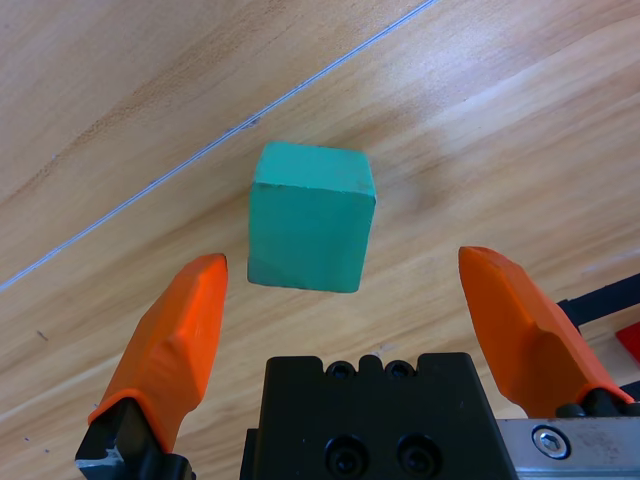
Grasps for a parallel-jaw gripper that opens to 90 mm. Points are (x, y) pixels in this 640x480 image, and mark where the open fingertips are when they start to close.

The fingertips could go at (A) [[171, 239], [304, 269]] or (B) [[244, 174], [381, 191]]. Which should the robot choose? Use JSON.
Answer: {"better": "B", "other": "slips"}

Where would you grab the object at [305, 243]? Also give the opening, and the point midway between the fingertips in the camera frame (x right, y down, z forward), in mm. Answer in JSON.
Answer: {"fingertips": [[232, 193], [389, 211]], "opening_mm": 63, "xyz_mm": [-3, -16, 157]}

